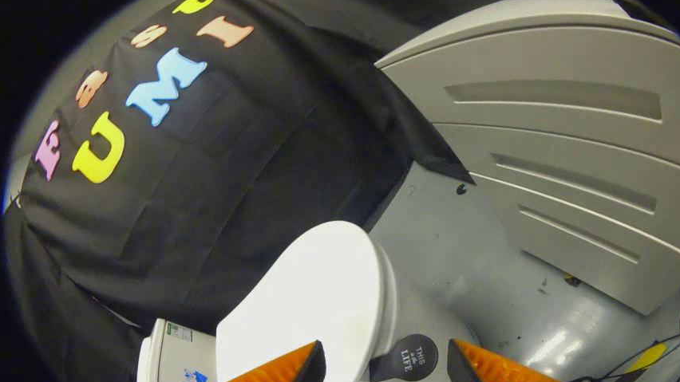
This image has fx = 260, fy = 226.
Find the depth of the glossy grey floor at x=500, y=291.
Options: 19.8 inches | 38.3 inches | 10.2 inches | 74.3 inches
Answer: 19.8 inches
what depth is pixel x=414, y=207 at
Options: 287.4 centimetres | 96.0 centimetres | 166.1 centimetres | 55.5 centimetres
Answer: 96.0 centimetres
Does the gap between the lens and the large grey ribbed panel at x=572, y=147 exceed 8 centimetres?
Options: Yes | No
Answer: Yes
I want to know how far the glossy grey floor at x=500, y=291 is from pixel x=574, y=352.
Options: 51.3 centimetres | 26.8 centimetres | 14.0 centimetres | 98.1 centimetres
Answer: 26.8 centimetres
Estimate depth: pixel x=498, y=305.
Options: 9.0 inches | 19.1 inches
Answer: 19.1 inches
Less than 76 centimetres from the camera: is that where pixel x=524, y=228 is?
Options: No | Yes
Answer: Yes
